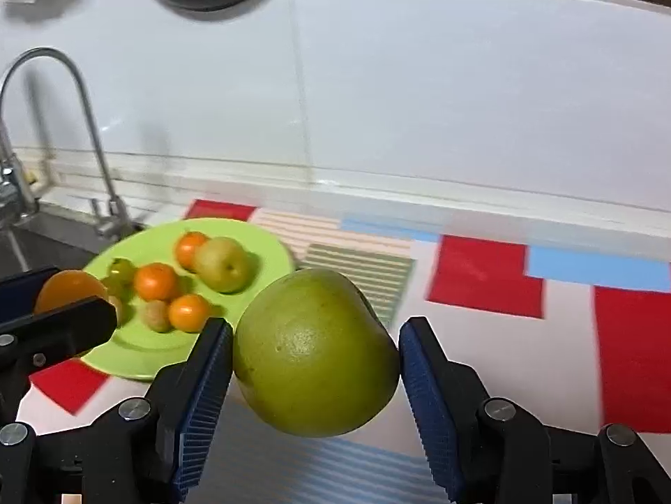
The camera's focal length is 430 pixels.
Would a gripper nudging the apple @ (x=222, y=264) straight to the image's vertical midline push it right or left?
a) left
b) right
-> b
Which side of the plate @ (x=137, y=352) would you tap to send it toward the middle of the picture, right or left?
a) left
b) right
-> a
